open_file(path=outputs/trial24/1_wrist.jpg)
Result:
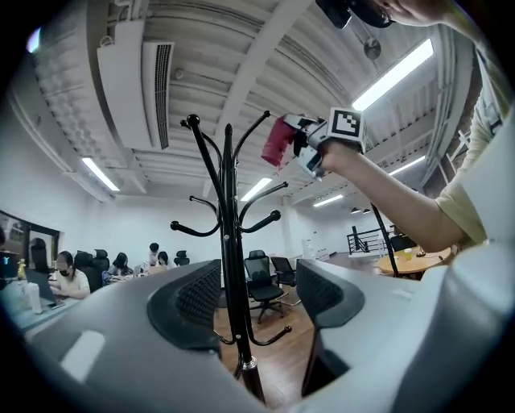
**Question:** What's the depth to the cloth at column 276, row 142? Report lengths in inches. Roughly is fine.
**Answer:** About 11 inches

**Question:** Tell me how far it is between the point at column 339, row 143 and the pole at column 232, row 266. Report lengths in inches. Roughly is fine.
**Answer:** About 13 inches

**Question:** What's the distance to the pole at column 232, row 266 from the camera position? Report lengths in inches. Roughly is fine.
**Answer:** About 9 inches

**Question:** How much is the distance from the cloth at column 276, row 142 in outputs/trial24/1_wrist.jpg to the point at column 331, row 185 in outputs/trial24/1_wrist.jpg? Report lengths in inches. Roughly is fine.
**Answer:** About 146 inches

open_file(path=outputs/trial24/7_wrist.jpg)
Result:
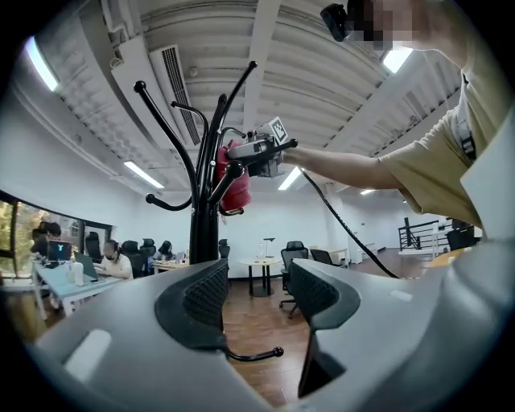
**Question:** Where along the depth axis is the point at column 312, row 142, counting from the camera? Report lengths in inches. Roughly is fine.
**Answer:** About 83 inches

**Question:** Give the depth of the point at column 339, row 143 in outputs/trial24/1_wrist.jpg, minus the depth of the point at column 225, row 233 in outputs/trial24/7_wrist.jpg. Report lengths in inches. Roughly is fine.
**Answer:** -115 inches

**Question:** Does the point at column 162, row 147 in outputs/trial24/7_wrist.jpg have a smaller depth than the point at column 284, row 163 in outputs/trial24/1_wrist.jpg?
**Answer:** Yes

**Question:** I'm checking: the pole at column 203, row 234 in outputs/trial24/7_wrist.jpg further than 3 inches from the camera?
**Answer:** Yes

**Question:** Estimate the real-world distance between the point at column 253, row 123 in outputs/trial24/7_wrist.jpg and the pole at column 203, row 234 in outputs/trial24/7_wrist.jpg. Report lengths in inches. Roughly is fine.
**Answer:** About 65 inches

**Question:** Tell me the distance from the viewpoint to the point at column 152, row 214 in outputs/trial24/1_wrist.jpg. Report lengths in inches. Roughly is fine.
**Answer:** About 97 inches

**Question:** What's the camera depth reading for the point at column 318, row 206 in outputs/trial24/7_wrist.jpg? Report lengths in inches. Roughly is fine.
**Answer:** About 146 inches

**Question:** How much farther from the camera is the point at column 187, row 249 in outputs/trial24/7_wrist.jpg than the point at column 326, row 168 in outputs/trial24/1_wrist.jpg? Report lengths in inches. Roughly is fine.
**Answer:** 104 inches

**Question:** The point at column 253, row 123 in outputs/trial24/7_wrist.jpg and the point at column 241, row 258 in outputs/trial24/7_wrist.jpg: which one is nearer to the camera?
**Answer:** The point at column 253, row 123 in outputs/trial24/7_wrist.jpg

